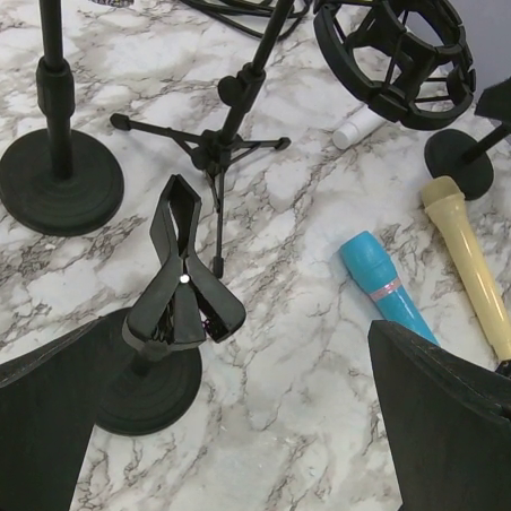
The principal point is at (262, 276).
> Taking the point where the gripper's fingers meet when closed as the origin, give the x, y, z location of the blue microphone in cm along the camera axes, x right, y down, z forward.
(11.9, -3.1, 32.3)
